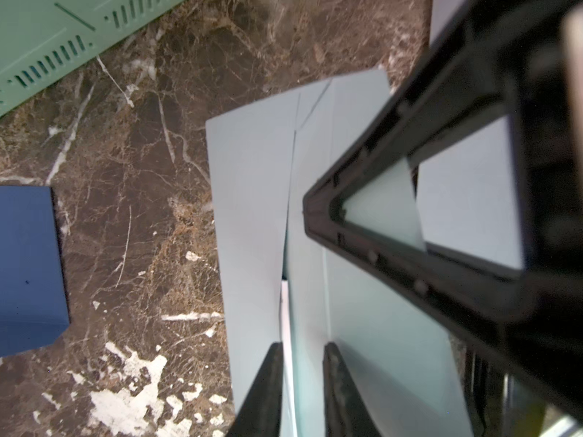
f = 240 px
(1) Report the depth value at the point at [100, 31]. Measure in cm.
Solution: 16.1 cm
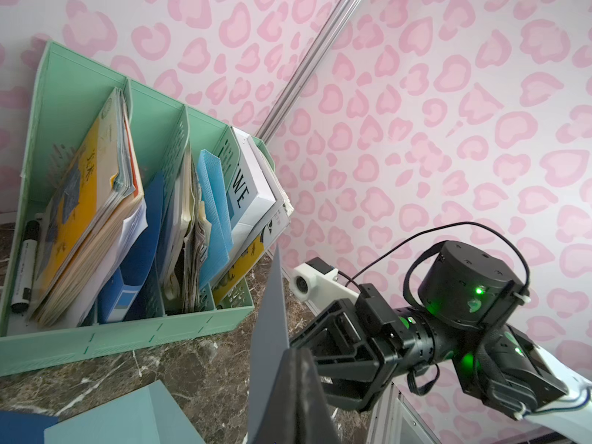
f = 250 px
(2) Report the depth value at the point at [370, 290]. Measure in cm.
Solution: 23.7 cm
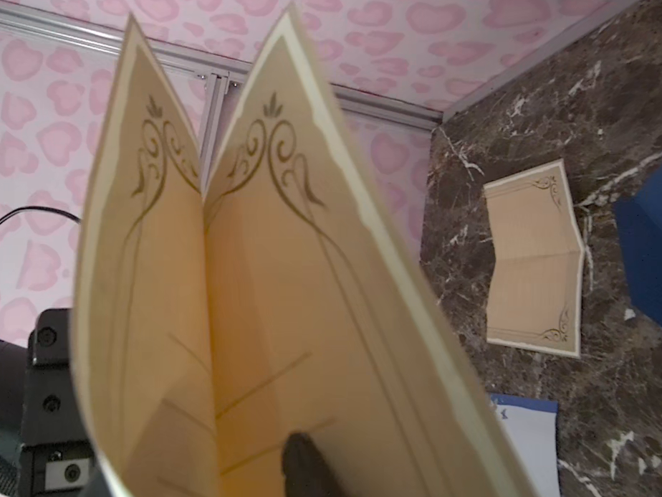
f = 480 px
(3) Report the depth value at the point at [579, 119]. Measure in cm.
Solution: 59.8 cm
